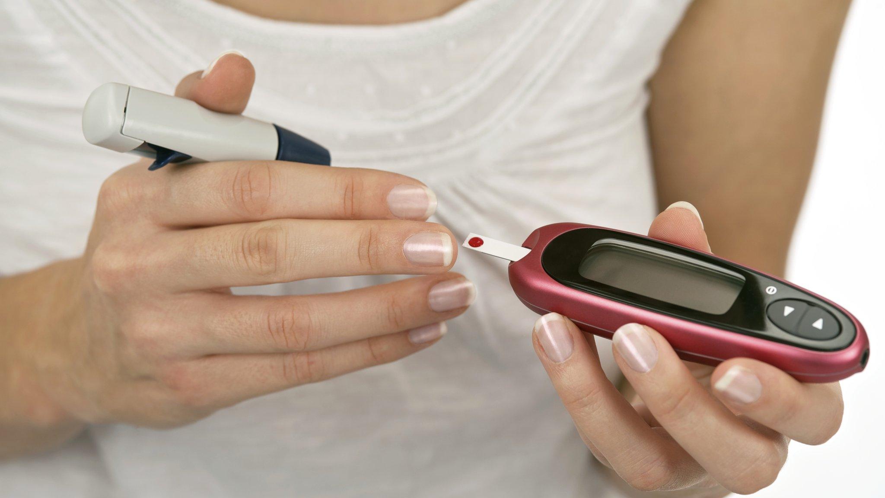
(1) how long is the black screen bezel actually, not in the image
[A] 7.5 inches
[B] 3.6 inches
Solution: B
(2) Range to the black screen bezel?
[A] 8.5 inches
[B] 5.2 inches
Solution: A
